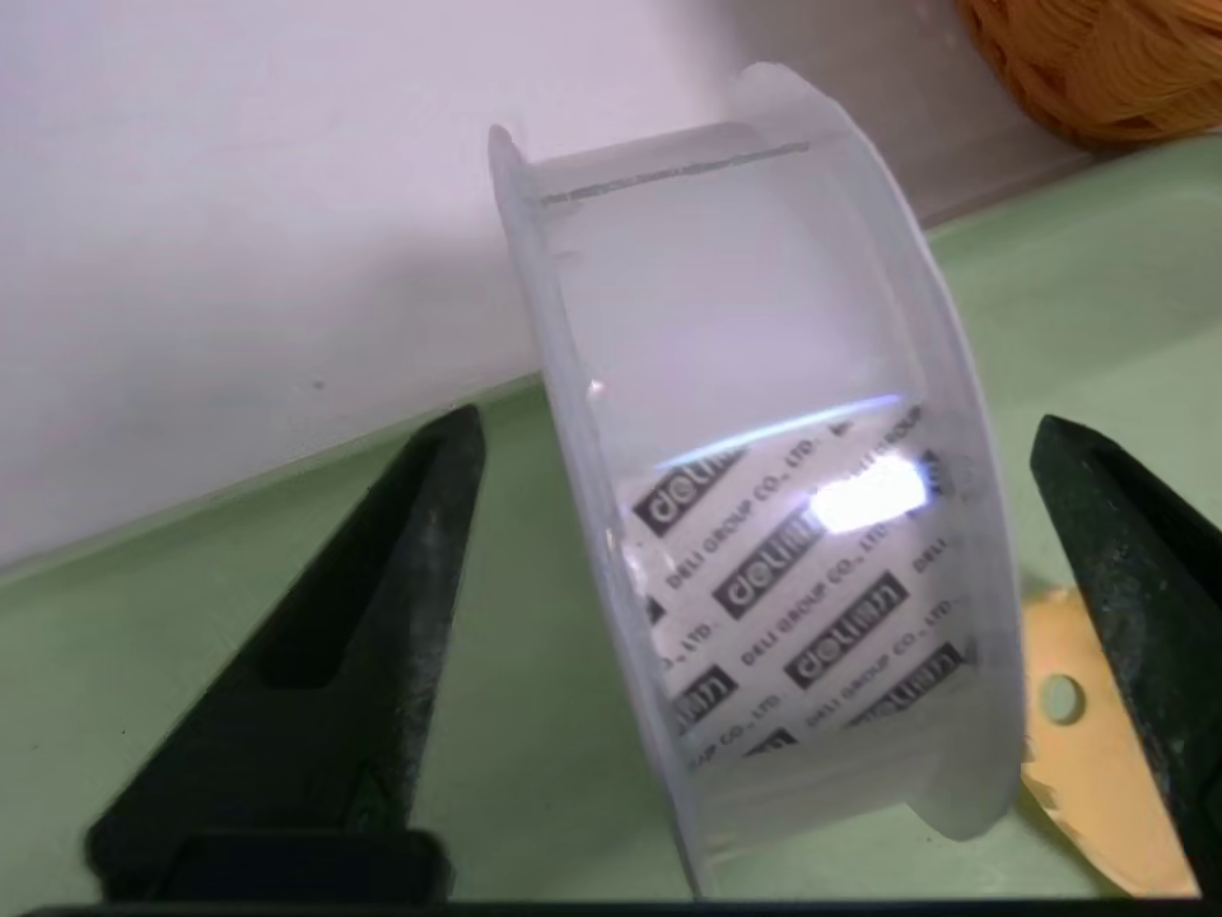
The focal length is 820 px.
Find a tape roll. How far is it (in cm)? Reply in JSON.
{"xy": [765, 396], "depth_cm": 7.9}
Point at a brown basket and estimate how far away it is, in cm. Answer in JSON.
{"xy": [1133, 71], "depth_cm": 15.2}
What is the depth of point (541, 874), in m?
0.16
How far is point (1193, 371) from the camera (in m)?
0.18
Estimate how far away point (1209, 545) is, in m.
0.09
